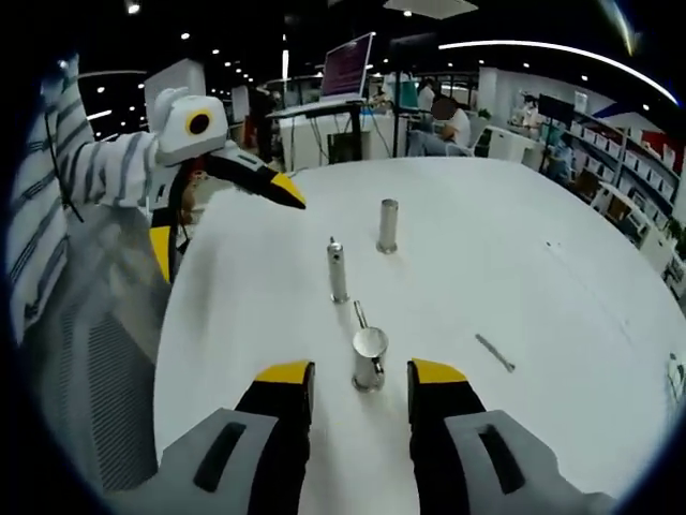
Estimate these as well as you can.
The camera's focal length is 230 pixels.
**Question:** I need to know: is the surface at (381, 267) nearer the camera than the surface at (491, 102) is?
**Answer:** Yep.

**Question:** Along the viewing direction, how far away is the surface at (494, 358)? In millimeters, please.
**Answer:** Approximately 163 mm.

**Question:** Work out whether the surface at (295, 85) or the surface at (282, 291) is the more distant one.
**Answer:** The surface at (295, 85).

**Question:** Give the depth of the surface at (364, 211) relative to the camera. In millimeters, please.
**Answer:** Approximately 362 mm.

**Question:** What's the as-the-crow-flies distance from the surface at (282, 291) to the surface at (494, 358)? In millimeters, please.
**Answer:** Approximately 223 mm.

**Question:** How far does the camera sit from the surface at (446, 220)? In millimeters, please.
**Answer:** Approximately 341 mm.

